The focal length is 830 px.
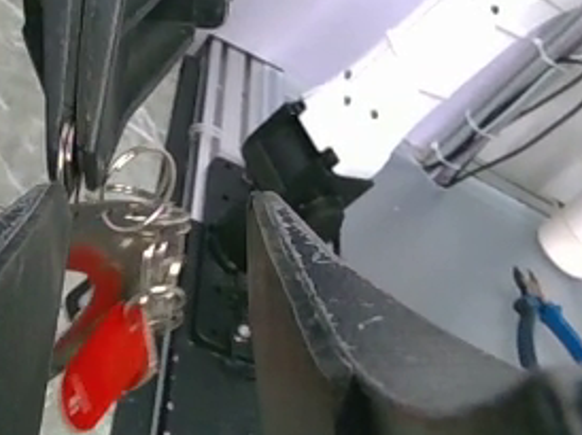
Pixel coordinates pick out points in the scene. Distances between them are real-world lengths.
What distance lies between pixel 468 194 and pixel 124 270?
2.692 feet

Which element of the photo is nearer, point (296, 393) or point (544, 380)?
point (544, 380)

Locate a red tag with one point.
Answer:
[105, 368]

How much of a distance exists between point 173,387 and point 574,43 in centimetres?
53.2

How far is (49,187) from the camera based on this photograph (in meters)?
0.140

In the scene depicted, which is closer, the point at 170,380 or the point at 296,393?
the point at 296,393

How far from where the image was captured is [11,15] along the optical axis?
2.351 feet

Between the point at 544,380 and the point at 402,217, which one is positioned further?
the point at 402,217

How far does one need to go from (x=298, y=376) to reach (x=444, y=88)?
488mm

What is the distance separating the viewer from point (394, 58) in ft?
1.798

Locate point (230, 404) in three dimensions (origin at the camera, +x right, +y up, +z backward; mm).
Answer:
(-44, -129, -599)

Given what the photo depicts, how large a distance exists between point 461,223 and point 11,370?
2.825 feet

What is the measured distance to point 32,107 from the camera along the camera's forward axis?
66.3cm

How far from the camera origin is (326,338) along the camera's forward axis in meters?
0.085

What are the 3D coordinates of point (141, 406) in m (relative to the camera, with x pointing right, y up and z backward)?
(-0.100, -0.124, -0.561)

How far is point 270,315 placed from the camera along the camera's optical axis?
0.354 feet

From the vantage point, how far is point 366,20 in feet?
2.887

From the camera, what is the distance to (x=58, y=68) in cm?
17.9
